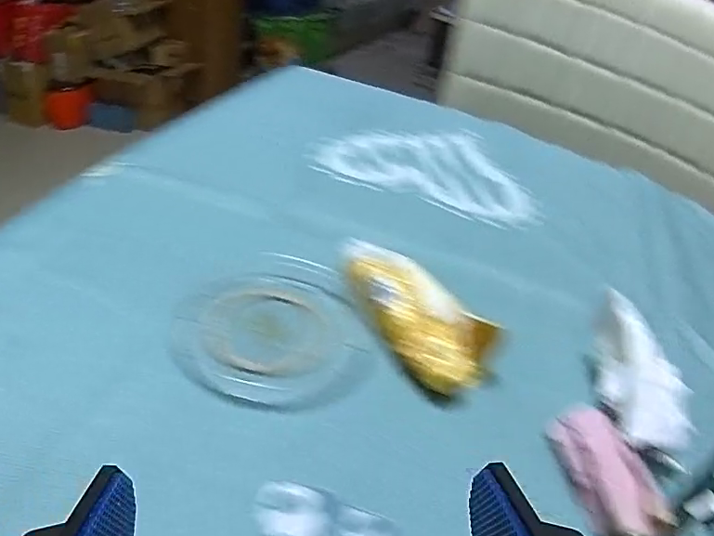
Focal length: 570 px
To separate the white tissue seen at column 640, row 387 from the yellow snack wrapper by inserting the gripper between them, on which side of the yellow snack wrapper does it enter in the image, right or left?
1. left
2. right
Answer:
2
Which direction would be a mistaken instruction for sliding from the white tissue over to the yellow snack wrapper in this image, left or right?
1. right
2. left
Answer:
1
